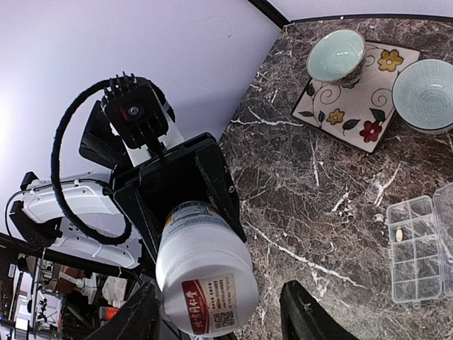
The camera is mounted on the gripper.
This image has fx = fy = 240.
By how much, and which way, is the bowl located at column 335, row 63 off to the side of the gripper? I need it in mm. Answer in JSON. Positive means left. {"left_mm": -210}
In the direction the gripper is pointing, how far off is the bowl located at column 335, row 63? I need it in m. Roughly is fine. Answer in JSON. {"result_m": 0.36}
